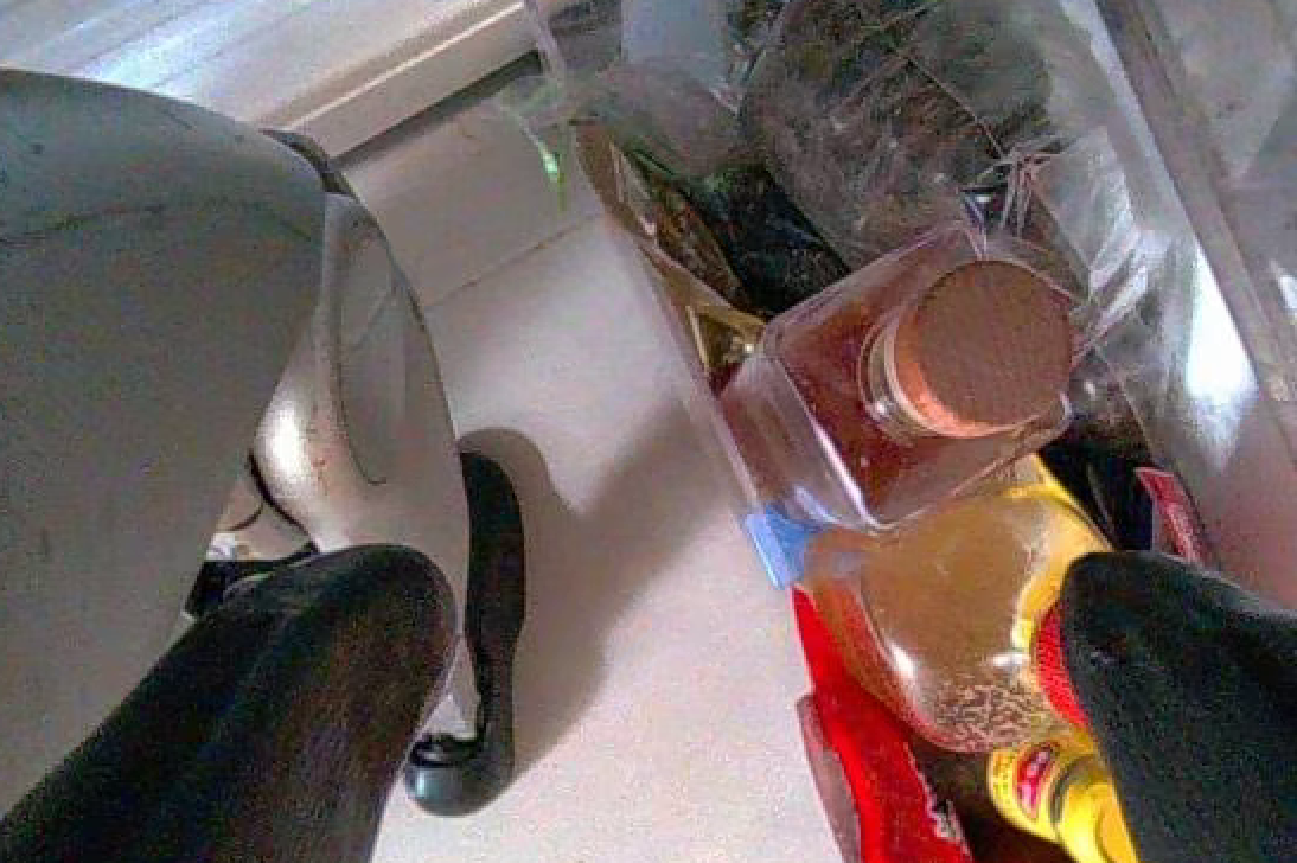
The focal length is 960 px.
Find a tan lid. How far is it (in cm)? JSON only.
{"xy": [978, 354], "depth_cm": 19.3}
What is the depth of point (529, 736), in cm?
59.1
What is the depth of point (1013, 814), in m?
0.321
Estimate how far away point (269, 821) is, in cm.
6.7
